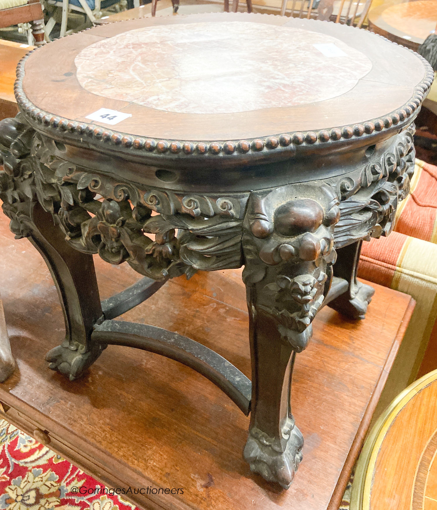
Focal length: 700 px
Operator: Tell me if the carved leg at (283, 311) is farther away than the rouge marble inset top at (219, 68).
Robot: no
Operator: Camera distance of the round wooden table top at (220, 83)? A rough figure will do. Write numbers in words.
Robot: ninety-one centimetres
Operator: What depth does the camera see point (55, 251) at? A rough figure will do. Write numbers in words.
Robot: one hundred three centimetres
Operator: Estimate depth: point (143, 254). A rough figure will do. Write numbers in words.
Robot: eighty-four centimetres
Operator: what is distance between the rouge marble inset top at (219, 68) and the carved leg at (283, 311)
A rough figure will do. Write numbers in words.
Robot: thirty-six centimetres
